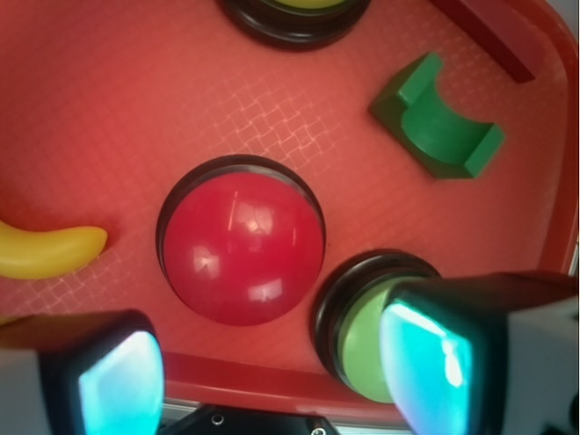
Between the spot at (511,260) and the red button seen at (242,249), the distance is 7.5 in.
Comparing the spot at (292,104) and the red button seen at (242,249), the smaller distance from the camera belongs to the red button seen at (242,249).
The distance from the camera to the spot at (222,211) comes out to 4.9 in.
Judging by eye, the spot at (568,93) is 7.4 in from the camera.
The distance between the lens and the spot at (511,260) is 7.7 in.
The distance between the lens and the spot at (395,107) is 5.7 in.
